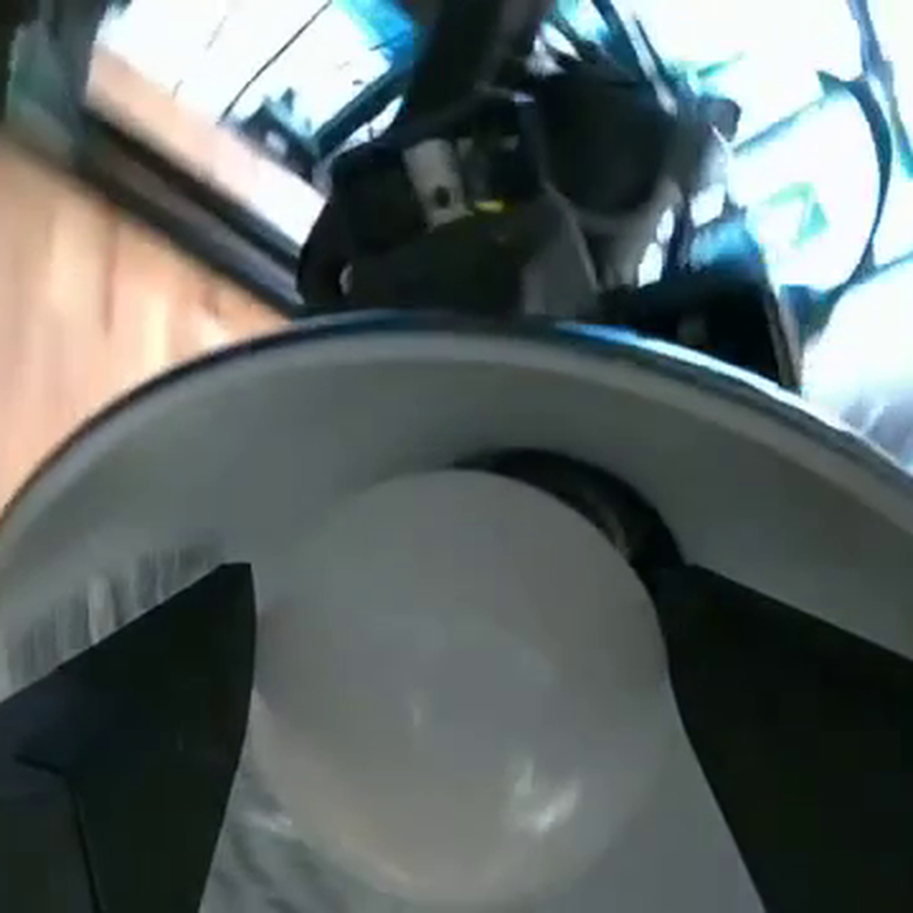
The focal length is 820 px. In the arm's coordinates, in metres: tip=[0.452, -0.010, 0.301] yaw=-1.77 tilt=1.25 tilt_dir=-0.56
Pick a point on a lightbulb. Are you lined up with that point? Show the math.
Lightbulb: pixel (447, 632)
Going straight down, the gripper lands at: (467, 604)
Error right in the picture ≈ -0.001 m
Error up in the picture ≈ -0.004 m
Picture right, in the arm's axes = (cos(yaw), sin(yaw)) = (cos(-1.77), sin(-1.77)) = (-0.198, -0.980)
Picture up, in the arm's axes = (-sin(yaw), cos(yaw)) = (0.980, -0.198)
Move = error right × picture right + error up × picture up = -0.001 × (-0.198, -0.980) + (-0.004) × (0.980, -0.198) = (-0.004, 0.002) m
New position = tip + move = (0.452, -0.010) + (-0.004, 0.002) = (0.448, -0.008) m
Length of the move = √((-0.004)² + 0.002²) = 0.004 m
Lined up (within 0.02 m)? 0.004 < 0.02, so yes
